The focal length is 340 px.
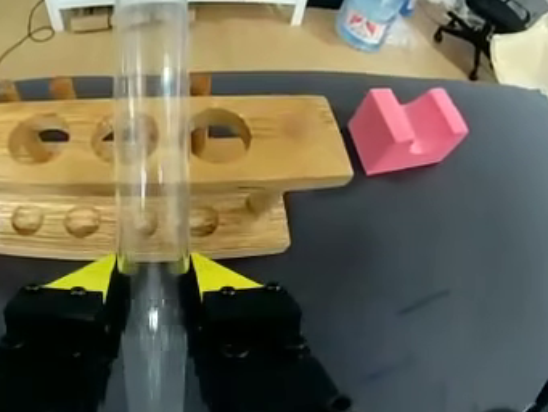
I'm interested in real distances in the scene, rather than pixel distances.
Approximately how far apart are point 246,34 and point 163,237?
1478 mm

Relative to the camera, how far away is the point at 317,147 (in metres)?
0.112

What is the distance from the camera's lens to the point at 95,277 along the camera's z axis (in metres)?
0.085

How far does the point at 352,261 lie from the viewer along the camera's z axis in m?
0.197

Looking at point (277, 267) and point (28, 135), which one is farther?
point (277, 267)

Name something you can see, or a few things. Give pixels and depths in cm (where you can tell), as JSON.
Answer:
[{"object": "wooden rack", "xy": [74, 161], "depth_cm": 8.8}, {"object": "pink block", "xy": [408, 127], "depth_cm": 20.0}, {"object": "clear glass test tube", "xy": [151, 131]}]

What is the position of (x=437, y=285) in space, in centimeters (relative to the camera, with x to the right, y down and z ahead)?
(11.3, 5.7, 20.7)

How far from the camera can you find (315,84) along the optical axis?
0.819ft

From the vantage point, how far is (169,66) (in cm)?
8.5

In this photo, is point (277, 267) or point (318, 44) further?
point (318, 44)

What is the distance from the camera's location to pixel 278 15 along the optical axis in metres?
1.477

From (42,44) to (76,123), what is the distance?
1.500m

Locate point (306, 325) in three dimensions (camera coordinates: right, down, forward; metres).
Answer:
(0.020, 0.064, 0.175)

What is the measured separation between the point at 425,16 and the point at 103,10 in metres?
1.981

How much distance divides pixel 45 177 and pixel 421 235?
0.218 m

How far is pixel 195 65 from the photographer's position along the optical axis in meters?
1.223

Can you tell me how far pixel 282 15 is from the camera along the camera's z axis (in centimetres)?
148.7

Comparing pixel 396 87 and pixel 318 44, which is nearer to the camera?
pixel 396 87
